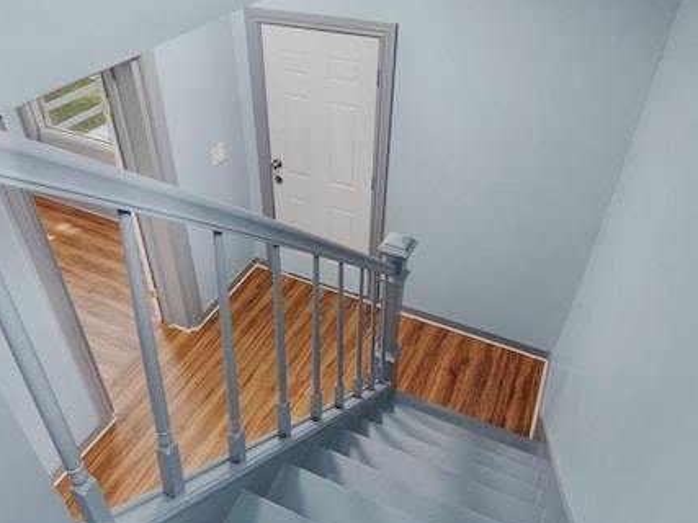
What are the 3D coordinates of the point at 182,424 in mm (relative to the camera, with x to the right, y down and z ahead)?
(-842, 817, 2767)

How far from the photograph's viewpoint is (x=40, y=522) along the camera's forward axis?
664mm

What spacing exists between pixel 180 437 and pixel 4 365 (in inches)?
42.0

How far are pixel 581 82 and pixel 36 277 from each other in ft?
7.71

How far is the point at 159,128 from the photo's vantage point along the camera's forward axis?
2532 millimetres

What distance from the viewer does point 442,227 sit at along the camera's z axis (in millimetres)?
3118

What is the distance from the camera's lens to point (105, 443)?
2.61m

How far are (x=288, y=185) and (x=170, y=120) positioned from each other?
99cm

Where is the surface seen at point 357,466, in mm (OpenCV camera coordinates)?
(24, 669, 1831)

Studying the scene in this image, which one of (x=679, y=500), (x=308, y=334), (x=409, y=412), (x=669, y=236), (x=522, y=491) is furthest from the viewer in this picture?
(x=308, y=334)

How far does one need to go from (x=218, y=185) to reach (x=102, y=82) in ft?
2.99

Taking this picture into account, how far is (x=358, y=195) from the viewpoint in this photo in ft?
10.7

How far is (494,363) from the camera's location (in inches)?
129

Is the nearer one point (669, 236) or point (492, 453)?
point (669, 236)

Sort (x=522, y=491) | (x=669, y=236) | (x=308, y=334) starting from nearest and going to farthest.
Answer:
(x=669, y=236) → (x=522, y=491) → (x=308, y=334)

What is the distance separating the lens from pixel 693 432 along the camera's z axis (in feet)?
4.16

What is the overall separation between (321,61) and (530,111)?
109 cm

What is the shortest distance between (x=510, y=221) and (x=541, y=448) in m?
1.11

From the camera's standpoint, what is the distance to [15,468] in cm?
60

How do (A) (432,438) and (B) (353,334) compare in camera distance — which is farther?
(B) (353,334)

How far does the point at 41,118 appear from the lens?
3865 mm

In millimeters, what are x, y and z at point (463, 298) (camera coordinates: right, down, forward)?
(677, 215, 3320)
